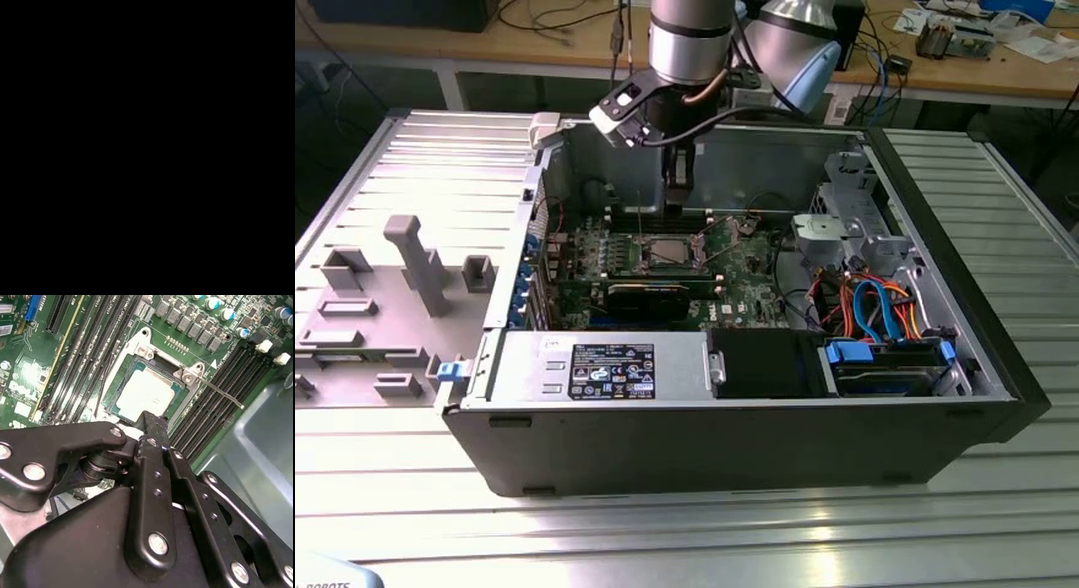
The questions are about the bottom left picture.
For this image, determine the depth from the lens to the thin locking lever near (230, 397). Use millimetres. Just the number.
225
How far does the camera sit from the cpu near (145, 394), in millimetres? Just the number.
215
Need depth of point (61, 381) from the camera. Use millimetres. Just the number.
209
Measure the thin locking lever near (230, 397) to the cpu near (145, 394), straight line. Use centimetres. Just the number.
8
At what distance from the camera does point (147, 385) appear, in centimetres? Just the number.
21
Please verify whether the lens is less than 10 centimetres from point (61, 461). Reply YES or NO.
YES.
